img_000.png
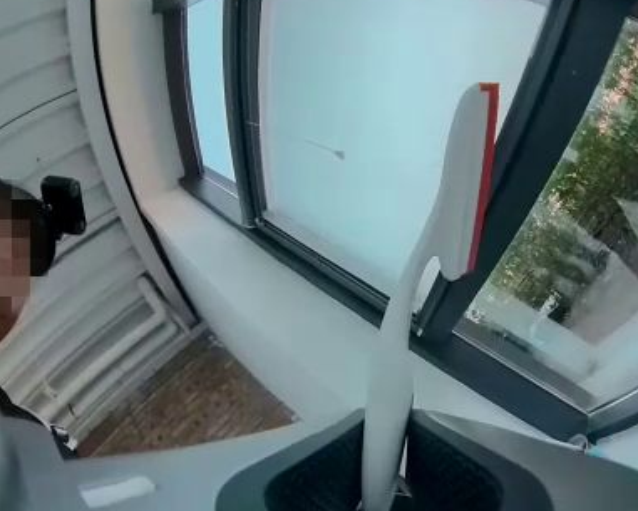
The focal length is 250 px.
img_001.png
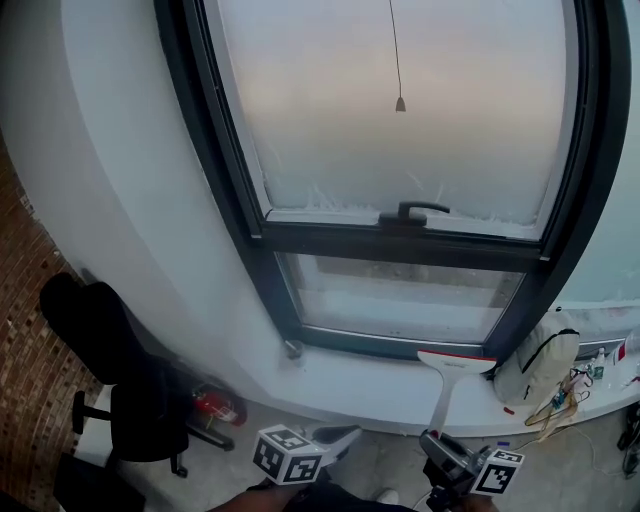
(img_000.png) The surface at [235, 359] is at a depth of 2024 millimetres.
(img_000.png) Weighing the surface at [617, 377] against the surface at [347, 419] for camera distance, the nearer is the surface at [347, 419].
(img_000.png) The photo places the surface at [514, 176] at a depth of 350 millimetres.
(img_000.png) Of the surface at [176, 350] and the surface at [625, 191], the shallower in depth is the surface at [625, 191].
